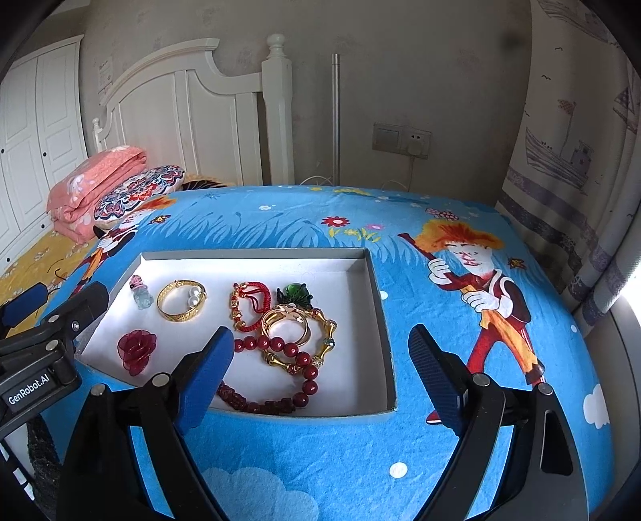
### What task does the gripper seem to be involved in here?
It seems to be sorting or picking up pieces of jewellery.

### Is the separation between the spot @ (141, 295) and the camera under 100 mm?
No

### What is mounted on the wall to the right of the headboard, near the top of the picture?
A power socket and switch

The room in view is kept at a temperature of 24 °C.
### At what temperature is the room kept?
The room is kept at 24 °C.

### Could you tell me how far apart the spot @ (141, 295) and the shallow white tray @ (357, 334) really are (millimeters)?
Around 243 mm

### How far is point (299, 111) from where the picture was taken (millimeters)?
Around 690 mm

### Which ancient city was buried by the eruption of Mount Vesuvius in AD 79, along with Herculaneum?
Pompeii

### Camera-to-red rose brooch @ (136, 350) range (millimeters)?
Around 166 mm

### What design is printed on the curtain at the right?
It has sailing ships and wavy bands printed on it.

